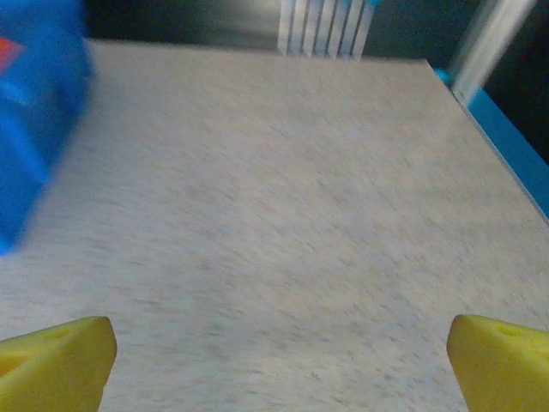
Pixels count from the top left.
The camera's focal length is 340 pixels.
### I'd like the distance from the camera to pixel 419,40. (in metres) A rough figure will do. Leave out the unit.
0.48

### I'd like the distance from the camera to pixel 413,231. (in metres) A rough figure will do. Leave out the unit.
0.29

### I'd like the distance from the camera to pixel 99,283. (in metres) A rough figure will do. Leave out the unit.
0.23

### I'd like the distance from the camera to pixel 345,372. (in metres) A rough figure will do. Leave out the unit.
0.21

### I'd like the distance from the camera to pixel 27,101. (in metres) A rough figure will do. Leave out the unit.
0.21

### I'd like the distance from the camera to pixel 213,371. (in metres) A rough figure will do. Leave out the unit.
0.20

